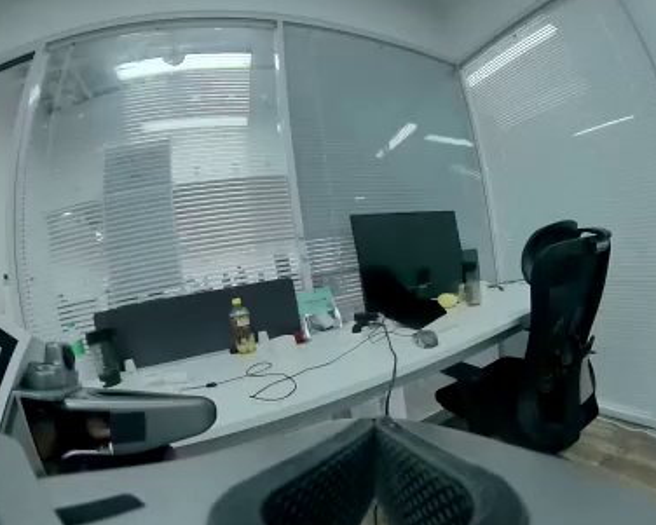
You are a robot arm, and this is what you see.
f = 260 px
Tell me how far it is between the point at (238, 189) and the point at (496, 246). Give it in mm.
1583 millimetres.
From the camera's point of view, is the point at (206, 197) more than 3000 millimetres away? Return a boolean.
False
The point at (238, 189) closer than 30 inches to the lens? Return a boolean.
False
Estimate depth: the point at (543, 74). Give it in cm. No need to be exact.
102 centimetres.
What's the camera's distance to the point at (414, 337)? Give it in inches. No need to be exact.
28 inches.
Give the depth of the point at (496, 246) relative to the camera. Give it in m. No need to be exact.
1.56 metres.
